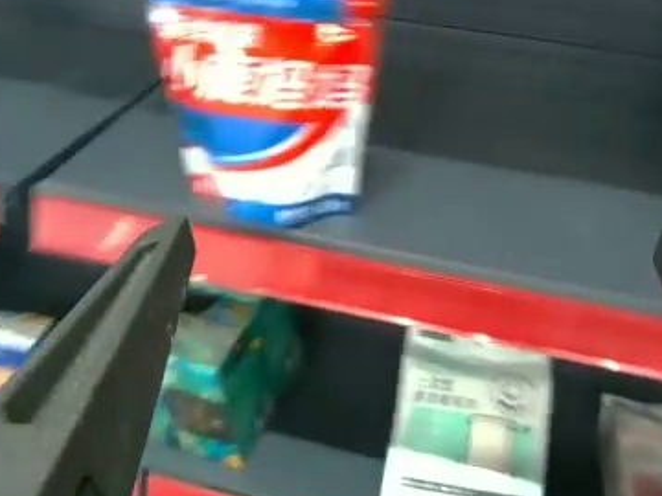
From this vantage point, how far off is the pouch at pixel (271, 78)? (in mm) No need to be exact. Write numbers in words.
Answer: Three hundred seventy-two millimetres
